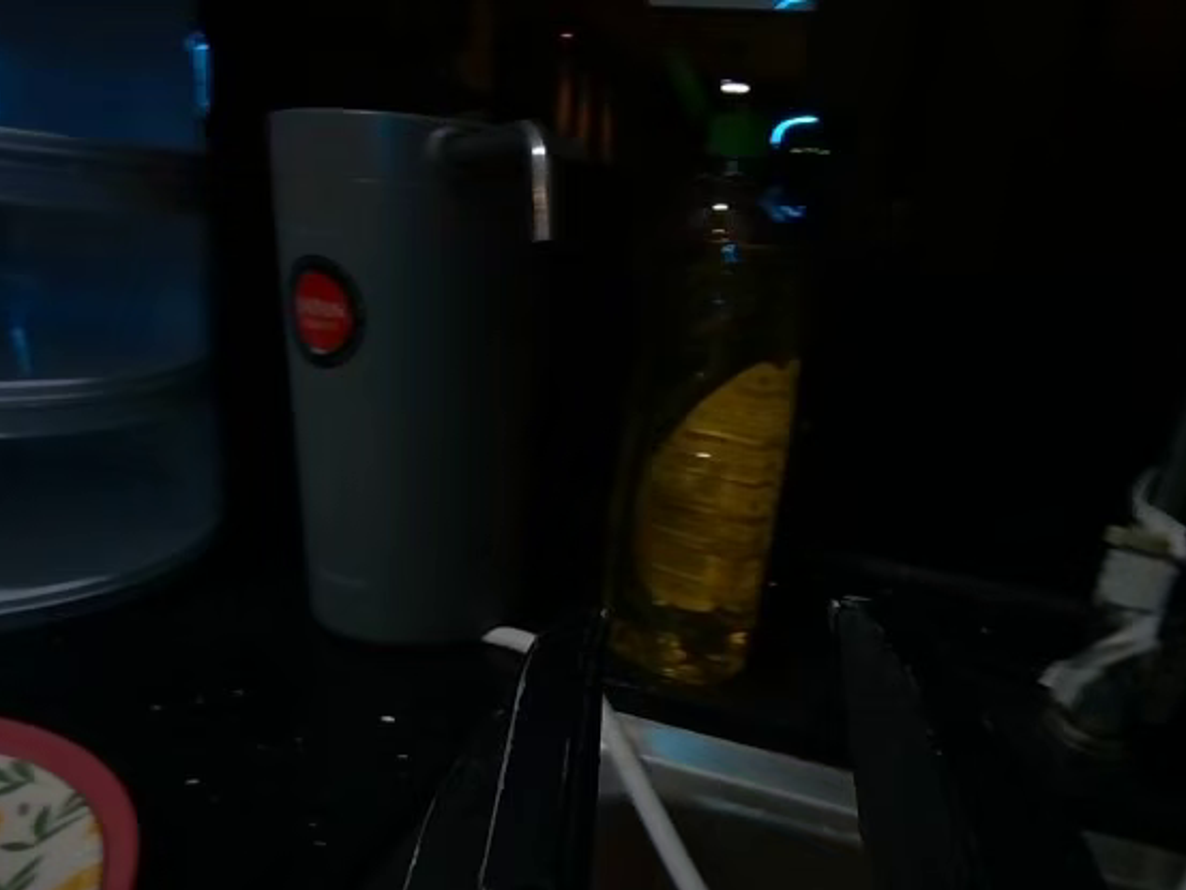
<question>Give your best guess for how wide the grey canister is.
A) 30 mm B) 16 mm C) 57 mm D) 107 mm</question>
<answer>D) 107 mm</answer>
